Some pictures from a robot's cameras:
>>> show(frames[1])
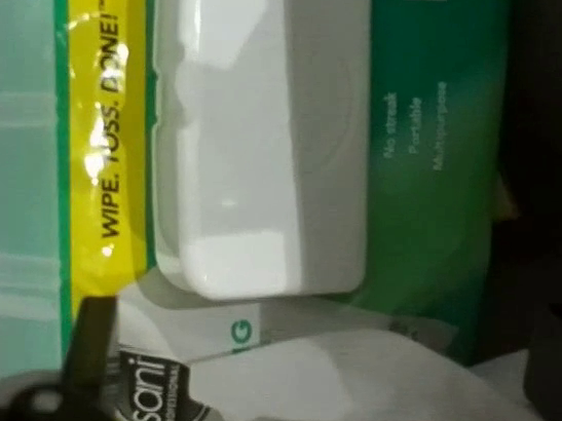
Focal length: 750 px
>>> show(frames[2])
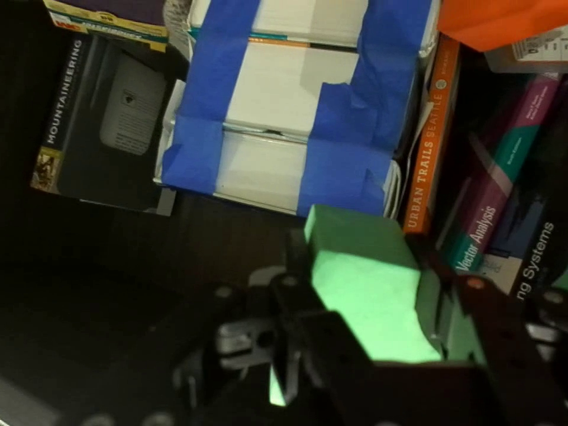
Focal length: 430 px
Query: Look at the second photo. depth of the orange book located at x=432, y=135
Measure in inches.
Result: 13.0
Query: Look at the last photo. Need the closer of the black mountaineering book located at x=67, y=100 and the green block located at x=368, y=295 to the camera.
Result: green block
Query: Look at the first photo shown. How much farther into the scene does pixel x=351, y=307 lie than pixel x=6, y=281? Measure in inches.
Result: 1.4
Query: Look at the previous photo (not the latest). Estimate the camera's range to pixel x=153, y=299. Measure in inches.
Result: 7.8
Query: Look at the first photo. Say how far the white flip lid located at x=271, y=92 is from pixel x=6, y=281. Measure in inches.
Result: 3.4
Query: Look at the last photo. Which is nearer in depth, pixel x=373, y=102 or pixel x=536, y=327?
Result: pixel x=536, y=327
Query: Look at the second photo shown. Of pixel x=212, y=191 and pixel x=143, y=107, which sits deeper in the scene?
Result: pixel x=143, y=107
